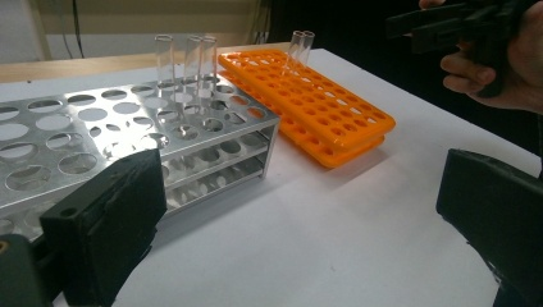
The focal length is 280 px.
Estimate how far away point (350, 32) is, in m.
1.286
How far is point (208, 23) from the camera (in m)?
1.677
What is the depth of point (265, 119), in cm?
24.4
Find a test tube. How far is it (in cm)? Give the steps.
Position in the image: (163, 40)
Edge pixels: (163, 34), (166, 87)
Apparent size = √((166 − 163)² + (87 − 34)²) = 53 px
True size ≈ 4.5 cm
Distance = focal length × true size ÷ apparent size = 280 × 4.5 ÷ 53 = 23.8 cm
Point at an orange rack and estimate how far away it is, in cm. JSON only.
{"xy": [332, 124], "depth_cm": 31.3}
